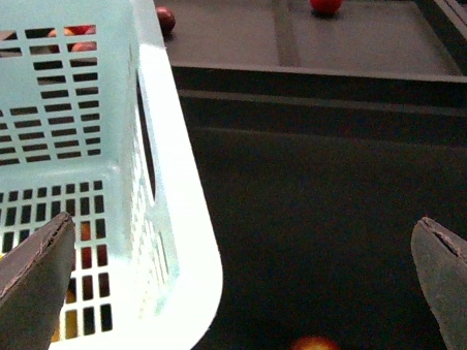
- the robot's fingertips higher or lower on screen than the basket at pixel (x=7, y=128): lower
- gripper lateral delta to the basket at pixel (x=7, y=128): left: 7.7 inches
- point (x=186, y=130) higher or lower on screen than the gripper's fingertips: higher
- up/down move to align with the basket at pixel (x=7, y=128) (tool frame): down: 4.5 inches
